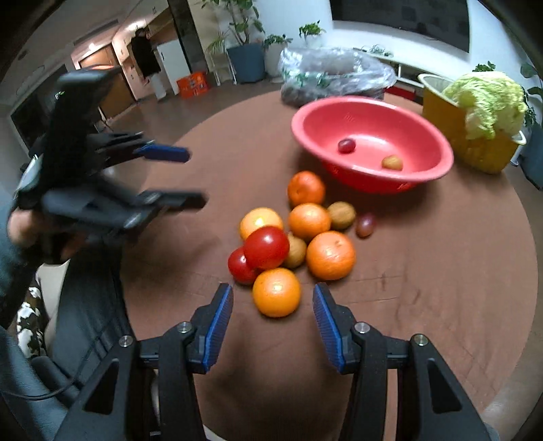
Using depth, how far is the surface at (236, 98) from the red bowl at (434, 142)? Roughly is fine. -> 84 in.
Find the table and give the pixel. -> (424, 271)
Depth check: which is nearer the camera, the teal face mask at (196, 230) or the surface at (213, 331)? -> No teal face mask in view, so I can't say.
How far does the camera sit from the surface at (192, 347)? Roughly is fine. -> 3 in.
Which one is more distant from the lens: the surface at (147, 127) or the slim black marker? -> This image doesn't seem to have a slim black marker in it.
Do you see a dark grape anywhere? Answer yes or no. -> Yes.
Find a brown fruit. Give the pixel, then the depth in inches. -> (391, 163), 8 in
